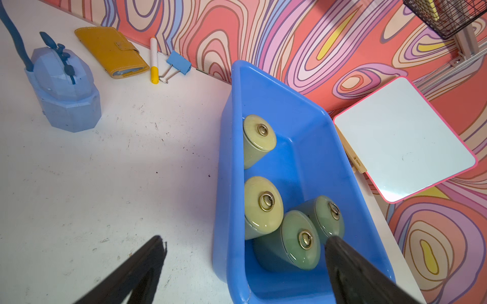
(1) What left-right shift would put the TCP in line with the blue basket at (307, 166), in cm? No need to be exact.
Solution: For the blue basket at (307, 166): 18 centimeters to the right.
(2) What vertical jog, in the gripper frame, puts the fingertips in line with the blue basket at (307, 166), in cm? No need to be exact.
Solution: The gripper's vertical error to the blue basket at (307, 166), expressed in its own frame, is 17 centimeters down.
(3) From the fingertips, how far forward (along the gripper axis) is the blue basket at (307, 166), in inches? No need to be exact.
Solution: 14 inches forward.
